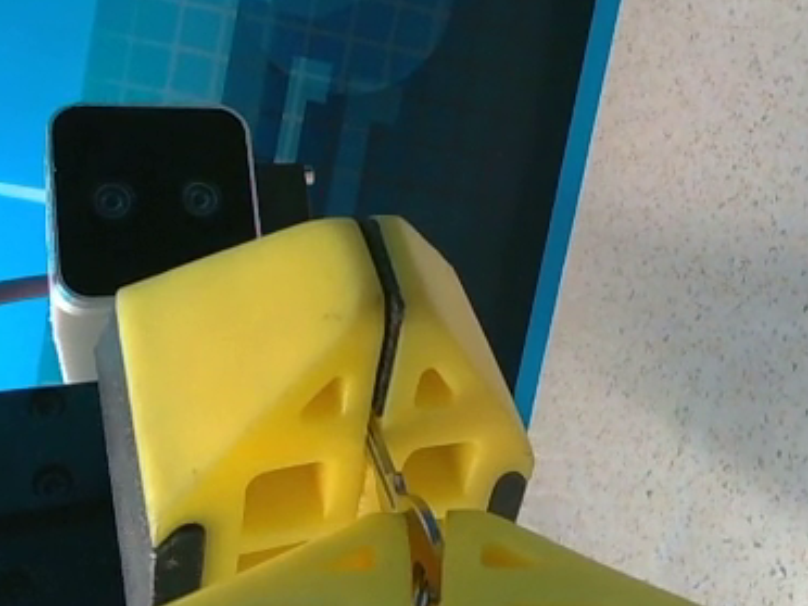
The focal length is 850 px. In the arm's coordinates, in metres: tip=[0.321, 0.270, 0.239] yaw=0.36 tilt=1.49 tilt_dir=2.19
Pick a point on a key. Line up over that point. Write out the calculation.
Key: at (424, 518)
Where the gripper would land: (426, 557)
Offset right in the image ≈ 0.008 m
Offset up in the image ≈ -0.001 m
Image right, in the arm's axes = (cos(yaw), sin(yaw)) = (cos(0.36), sin(0.36)) = (0.936, 0.352)
Image up, in the arm's axes = (-sin(yaw), cos(yaw)) = (-0.352, 0.936)
Move = offset right × image right + offset up × image up = 0.008 × (0.936, 0.352) + (-0.001) × (-0.352, 0.936) = (0.008, 0.002) m
New position = tip + move = (0.321, 0.270) + (0.008, 0.002) = (0.329, 0.272) m
Length of the move = √(0.008² + 0.002²) = 0.008 m
Lined up already (within 0.02 m)? 0.008 < 0.02, so yes
